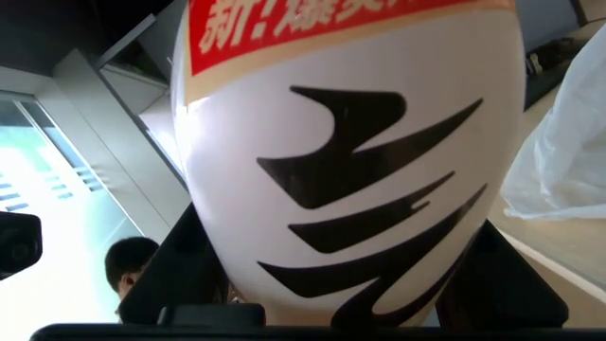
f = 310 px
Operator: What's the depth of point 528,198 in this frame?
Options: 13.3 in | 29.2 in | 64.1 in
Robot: 13.3 in
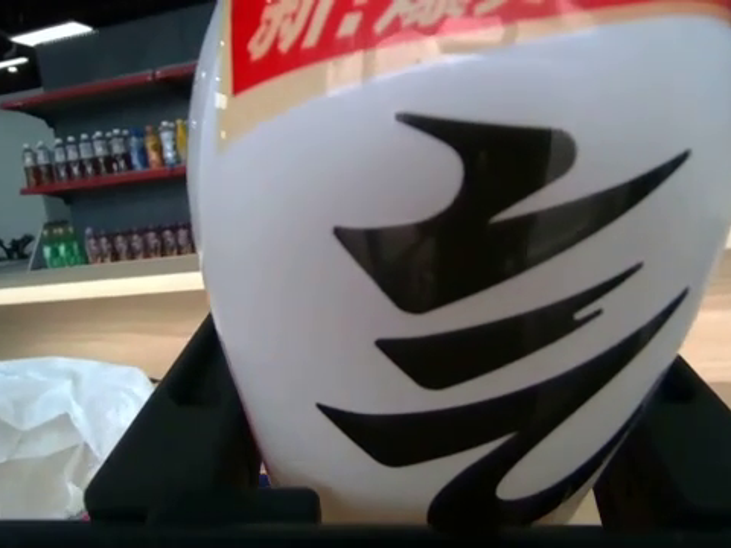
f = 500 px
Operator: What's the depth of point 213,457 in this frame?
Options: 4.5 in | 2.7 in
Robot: 2.7 in
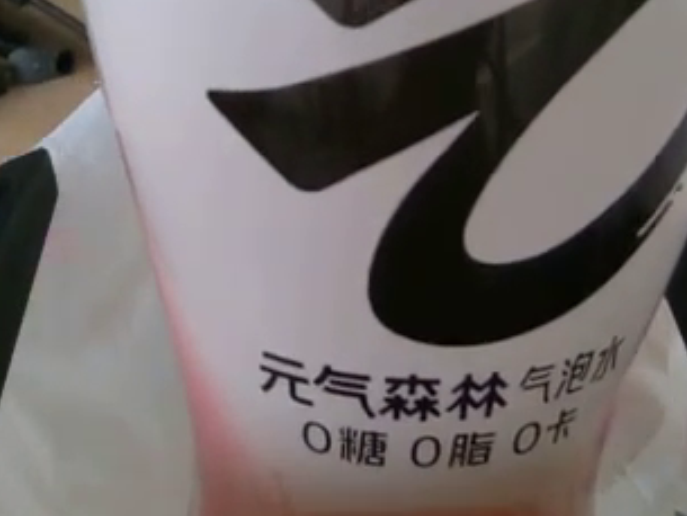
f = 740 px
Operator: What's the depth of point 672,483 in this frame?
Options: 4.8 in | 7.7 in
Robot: 7.7 in
